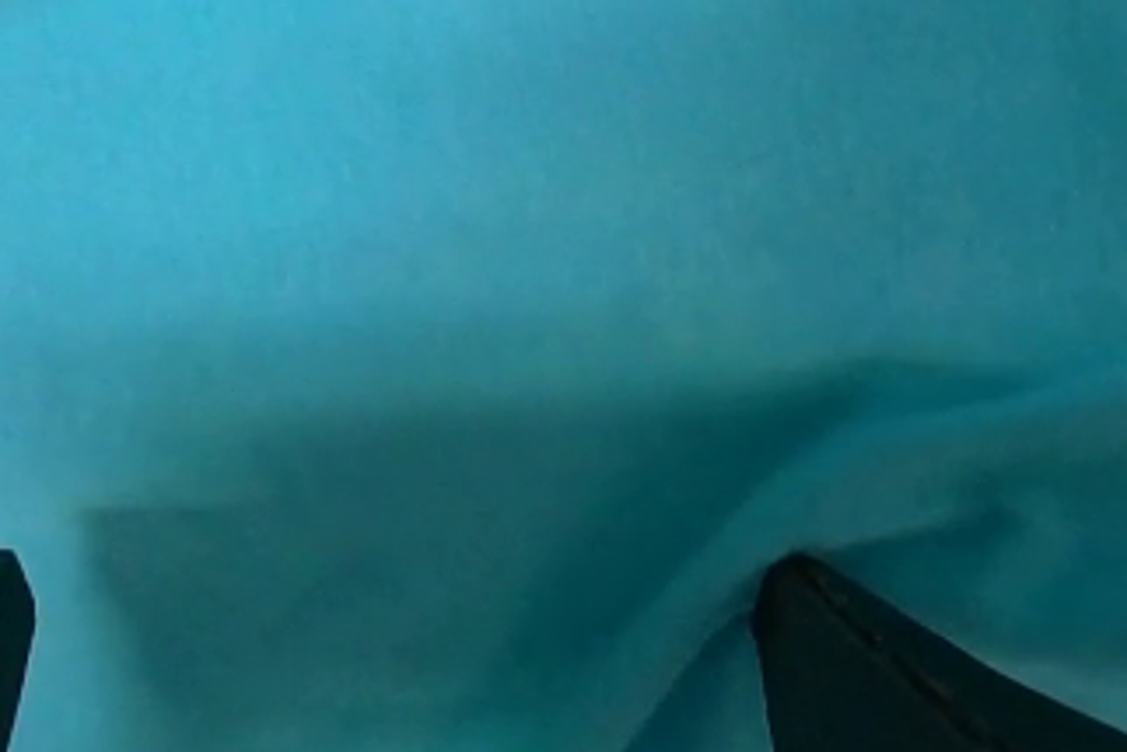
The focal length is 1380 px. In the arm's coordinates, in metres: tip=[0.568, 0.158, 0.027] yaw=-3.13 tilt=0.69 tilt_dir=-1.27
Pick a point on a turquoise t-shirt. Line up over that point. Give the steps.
Turquoise t-shirt: pixel (862, 71)
Where the gripper would land: (401, 573)
Gap right in the image ≈ 0.046 m
Gap up in the image ≈ 0.054 m
Image right, in the arm's axes = (cos(yaw), sin(yaw)) = (cos(-3.13), sin(-3.13)) = (-1.000, -0.012)
Image up, in the arm's axes = (-sin(yaw), cos(yaw)) = (0.012, -1.000)
Move = gap right × image right + gap up × image up = 0.046 × (-1.000, -0.012) + 0.054 × (0.012, -1.000) = (-0.045, -0.055) m
Goal = tip + move = (0.568, 0.158) + (-0.045, -0.055) = (0.523, 0.103) m
Distance to move = √((-0.045)² + (-0.055)²) = 0.071 m
Lined up already (within 0.02 m)? 0.071 ≥ 0.02, so no
